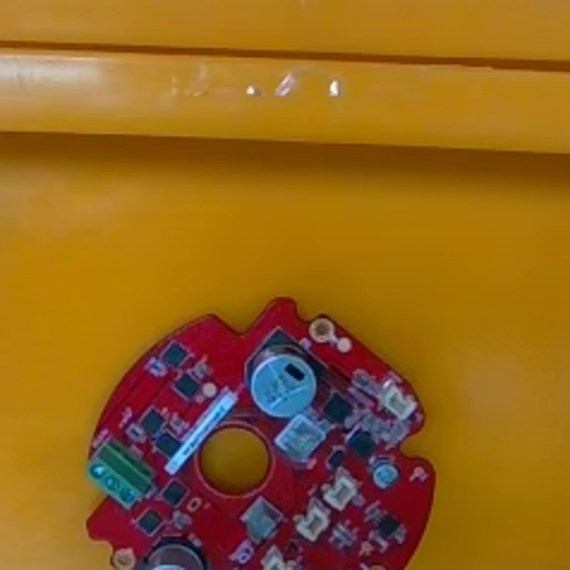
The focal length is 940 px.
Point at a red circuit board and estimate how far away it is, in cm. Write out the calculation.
Location: (358, 417)
Opposite edges: (200, 553), (363, 346)
Span in pixels = √((363 − 200)² + (553 − 346)²) = 263 px
Real span ≈ 7.2 cm
Depth = focal length × real span / span in pixels = 940 × 7.2 / 263 = 25.7 cm
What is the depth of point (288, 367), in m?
0.237
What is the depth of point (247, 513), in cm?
25.4
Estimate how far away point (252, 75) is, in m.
0.174
